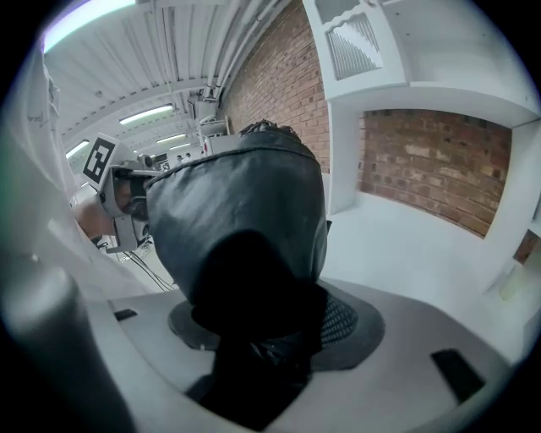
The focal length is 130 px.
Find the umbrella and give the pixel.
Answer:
(246, 221)

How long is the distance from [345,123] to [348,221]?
43.3 centimetres

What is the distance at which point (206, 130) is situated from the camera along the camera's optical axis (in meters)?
2.316

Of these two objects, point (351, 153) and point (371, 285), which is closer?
point (371, 285)

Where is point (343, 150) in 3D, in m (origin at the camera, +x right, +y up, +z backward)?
(0.315, 0.290, -0.489)

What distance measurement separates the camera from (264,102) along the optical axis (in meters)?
1.165

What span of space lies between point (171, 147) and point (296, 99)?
229.80 inches

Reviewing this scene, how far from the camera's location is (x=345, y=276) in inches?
11.85

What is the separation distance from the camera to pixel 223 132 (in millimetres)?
2591

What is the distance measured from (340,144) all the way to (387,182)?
339 mm

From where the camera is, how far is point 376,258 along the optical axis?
1.061ft

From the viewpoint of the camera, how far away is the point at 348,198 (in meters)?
0.631

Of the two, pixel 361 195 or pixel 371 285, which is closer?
pixel 371 285

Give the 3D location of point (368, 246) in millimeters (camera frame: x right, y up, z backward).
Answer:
(331, -104, -373)

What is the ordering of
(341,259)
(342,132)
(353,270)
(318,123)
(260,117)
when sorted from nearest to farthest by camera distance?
(353,270) < (341,259) < (342,132) < (318,123) < (260,117)

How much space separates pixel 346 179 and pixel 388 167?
24.5cm

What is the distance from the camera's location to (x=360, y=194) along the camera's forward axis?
622 mm

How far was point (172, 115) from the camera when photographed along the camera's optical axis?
2798 mm
